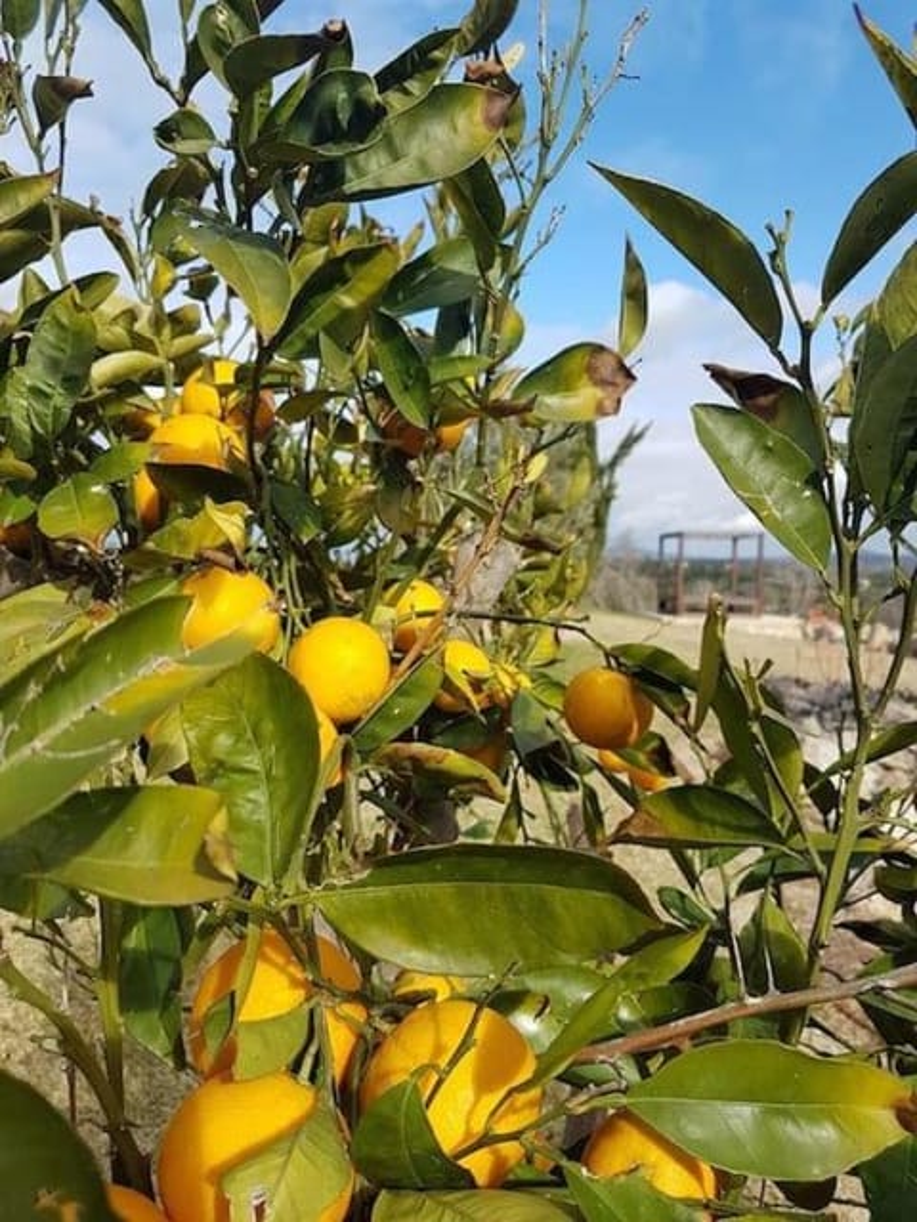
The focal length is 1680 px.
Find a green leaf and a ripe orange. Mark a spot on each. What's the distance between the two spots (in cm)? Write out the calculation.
Green leaf: pixel (488, 909), depth ≈ 59.7 cm
Ripe orange: pixel (230, 1142), depth ≈ 57.9 cm
Offset across the image ≈ 11.8 cm
Depth offset = 59.7 - 57.9 = 1.8 cm
Total distance = √(offset across the image² + depth offset²) = √(11.8² + 1.8²) = 11.9 cm
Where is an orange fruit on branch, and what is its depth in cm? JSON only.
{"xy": [463, 1081], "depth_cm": 61.6}
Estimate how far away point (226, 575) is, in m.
0.749
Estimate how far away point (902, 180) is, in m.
0.644
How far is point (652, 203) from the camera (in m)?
0.680
